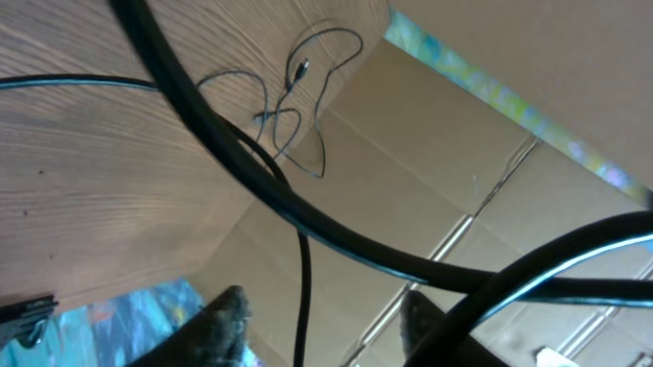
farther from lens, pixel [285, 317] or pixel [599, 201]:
Pixel [285, 317].
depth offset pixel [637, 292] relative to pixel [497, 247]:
-66.8 centimetres.
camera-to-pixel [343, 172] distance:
82.2 centimetres.
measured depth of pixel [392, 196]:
79.1 centimetres.
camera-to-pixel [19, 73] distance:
29.4 centimetres.
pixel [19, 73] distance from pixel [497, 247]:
81.0 centimetres.
